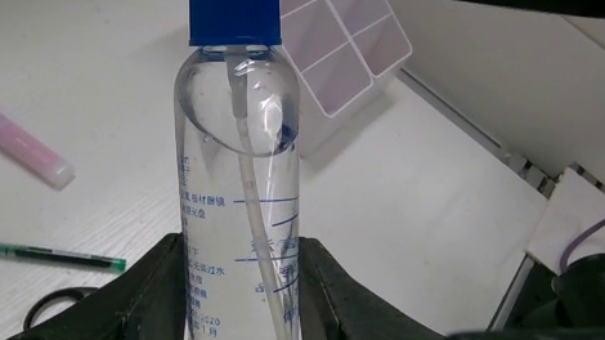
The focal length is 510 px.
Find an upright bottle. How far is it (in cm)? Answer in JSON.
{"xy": [236, 184], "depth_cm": 11.7}
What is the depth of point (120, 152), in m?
0.481
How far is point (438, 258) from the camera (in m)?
0.530
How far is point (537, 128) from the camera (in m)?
0.691
